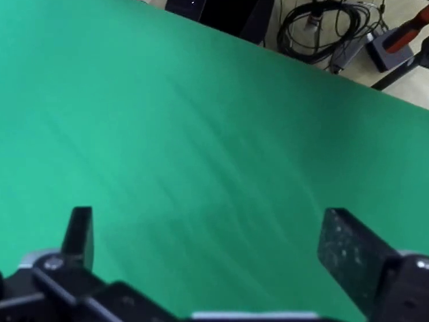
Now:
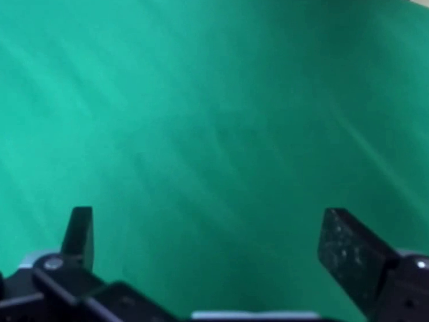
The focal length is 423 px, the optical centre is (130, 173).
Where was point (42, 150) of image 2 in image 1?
[127, 234]
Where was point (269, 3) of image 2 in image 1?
[278, 108]
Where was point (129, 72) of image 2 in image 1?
[179, 173]
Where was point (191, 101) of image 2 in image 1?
[221, 193]
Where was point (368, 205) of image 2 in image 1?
hidden
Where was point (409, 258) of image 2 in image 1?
on the gripper
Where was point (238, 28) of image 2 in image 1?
[255, 132]
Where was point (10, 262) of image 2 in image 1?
hidden
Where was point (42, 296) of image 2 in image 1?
on the gripper
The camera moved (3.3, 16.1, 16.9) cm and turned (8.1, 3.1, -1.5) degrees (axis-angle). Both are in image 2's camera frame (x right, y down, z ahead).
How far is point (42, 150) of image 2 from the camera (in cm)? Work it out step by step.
Match in image 1: (127, 234)
Lens distortion: small
Without the rotation = (127, 234) rotated by (-8.1, -3.1, 1.5) degrees = (101, 297)
Disparity in y = 297 - 150 = 147 px
Pixels from centre = 297 - 173 = 124 px
Depth = (focal length * move down - pixels from centre * move ahead) / disparity = (423 * 16.1 - 124 * 16.9) / 147 = (6810.3 - 2095.6) / 147 = 4714.7 / 147 = 32.1 cm
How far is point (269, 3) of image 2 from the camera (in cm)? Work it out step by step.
Match in image 1: (278, 108)
Lens distortion: small
Without the rotation = (278, 108) rotated by (-8.1, -3.1, 1.5) degrees = (252, 172)
Disparity in y = 172 - 3 = 169 px
Pixels from centre = 172 - 173 = -1 px
Depth = (focal length * move down - pixels from centre * move ahead) / disparity = (423 * 16.1 - (-1) * 16.9) / 169 = (6810.3 - (-16.9)) / 169 = 6827.2 / 169 = 40.4 cm
